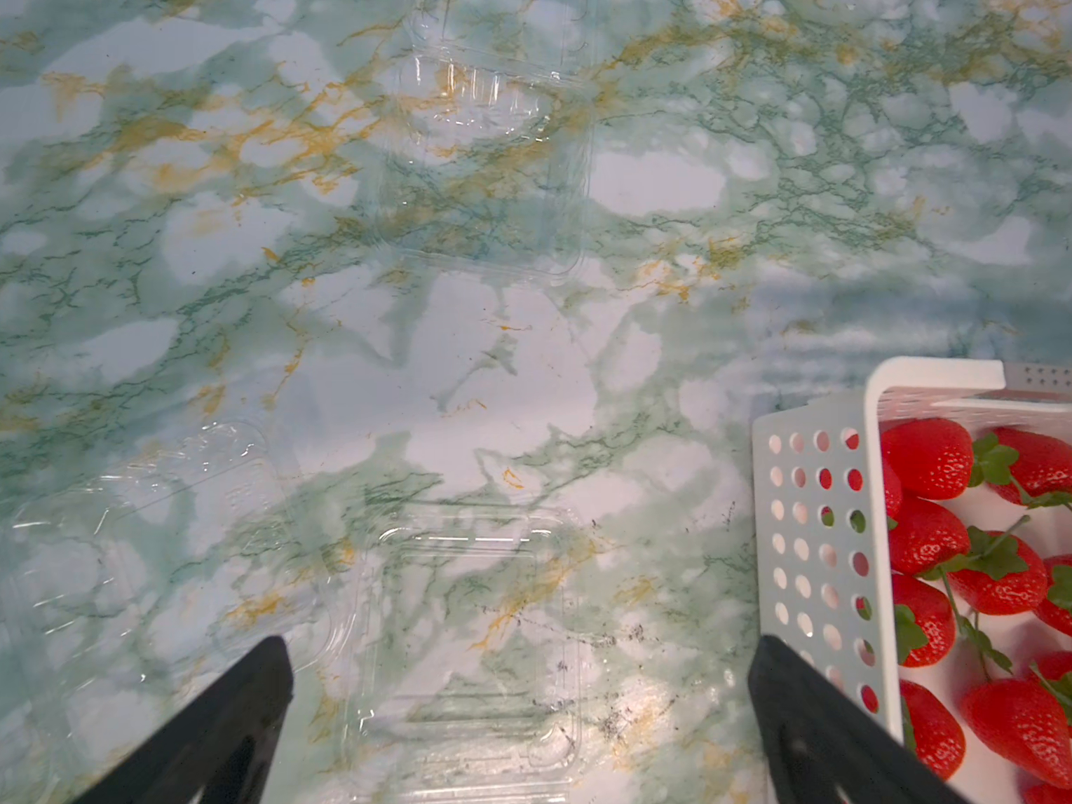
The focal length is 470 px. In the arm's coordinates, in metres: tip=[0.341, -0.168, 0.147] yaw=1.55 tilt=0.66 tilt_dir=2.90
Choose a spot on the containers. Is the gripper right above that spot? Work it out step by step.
Containers: at (463, 584)
Spot straight below the gripper: (463, 561)
Gap right in the image ≈ 0.000 m
Gap up in the image ≈ -0.010 m
Image right, in the arm's axes = (cos(yaw), sin(yaw)) = (cos(1.55), sin(1.55)) = (0.021, 1.000)
Image up, in the arm's axes = (-sin(yaw), cos(yaw)) = (-1.000, 0.021)
Move = gap right · image right + gap up · image up = 0.000 · (0.021, 1.000) + (-0.010) · (-1.000, 0.021) = (0.010, 0.000) m
New position = tip + move = (0.341, -0.168) + (0.010, 0.000) = (0.351, -0.168) m
Distance to move = √(0.010² + 0.000²) = 0.010 m
Lined up (within 0.02 m)? 0.010 < 0.02, so yes
